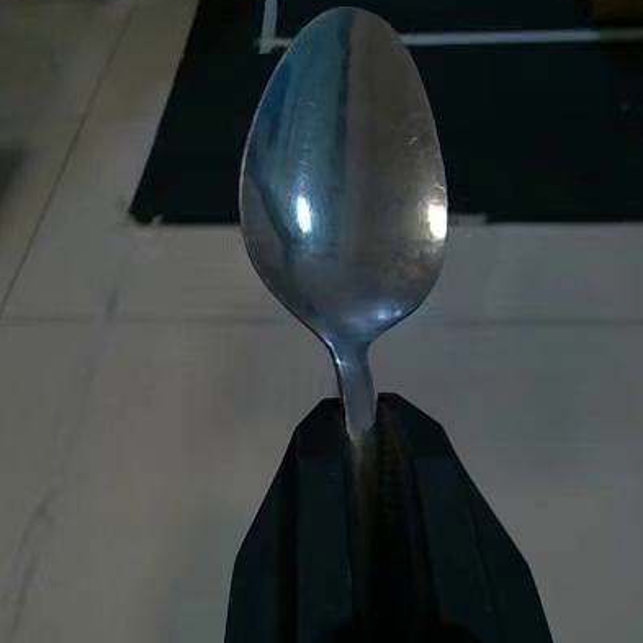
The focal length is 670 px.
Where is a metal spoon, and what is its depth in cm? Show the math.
Location: (346, 179)
Opposite edges: (254, 263), (440, 263)
Span in the image = 440 - 254 = 186 px
Physical span ≈ 3.6 cm
Depth = focal length * physical span / span in the image = 670 * 3.6 / 186 = 13.0 cm
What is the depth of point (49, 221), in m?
1.20
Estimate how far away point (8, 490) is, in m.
0.88
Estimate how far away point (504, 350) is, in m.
0.94
